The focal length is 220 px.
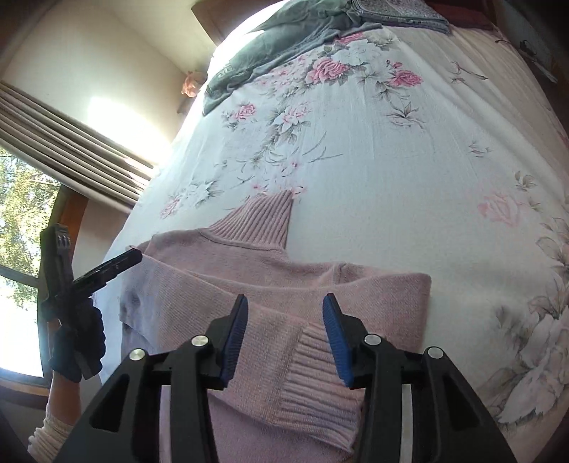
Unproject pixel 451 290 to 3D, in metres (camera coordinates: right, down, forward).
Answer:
(0.159, 0.046, 0.158)

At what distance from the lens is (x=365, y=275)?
212mm

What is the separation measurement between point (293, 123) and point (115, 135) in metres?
1.161

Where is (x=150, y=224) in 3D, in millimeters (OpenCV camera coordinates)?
(-408, -55, 572)

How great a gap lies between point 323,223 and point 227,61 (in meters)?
0.848

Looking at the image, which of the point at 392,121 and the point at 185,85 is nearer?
the point at 392,121

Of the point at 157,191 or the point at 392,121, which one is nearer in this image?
the point at 392,121

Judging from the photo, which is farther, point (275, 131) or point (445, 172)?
point (275, 131)

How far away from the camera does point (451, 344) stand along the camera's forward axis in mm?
123

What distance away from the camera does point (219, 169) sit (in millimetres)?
551

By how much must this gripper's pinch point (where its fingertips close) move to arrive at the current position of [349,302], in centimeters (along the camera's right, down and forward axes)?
(5.3, 1.3, 4.2)

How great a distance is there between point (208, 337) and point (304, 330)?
0.379 feet

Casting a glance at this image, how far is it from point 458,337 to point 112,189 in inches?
54.81

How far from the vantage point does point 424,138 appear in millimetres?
308

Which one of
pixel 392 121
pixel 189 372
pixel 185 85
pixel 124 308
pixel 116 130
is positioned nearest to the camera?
pixel 189 372

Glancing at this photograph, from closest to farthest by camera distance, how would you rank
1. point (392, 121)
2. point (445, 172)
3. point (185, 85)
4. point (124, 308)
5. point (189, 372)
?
1. point (189, 372)
2. point (445, 172)
3. point (124, 308)
4. point (392, 121)
5. point (185, 85)

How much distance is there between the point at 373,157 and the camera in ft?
1.129

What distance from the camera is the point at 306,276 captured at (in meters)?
0.244

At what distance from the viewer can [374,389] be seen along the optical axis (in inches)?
1.97

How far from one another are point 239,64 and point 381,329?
3.184 feet

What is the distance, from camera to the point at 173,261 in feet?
1.016

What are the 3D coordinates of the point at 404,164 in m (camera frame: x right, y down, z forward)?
(0.202, -0.130, 0.308)

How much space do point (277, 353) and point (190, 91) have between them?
5.675 feet

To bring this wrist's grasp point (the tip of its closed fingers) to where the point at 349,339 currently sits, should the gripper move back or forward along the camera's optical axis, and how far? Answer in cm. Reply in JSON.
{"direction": "back", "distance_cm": 5.3}

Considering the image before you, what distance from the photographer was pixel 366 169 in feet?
1.120

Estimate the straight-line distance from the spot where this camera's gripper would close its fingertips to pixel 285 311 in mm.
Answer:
83

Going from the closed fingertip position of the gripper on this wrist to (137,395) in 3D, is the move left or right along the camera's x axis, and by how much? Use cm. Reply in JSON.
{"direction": "left", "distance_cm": 4.6}
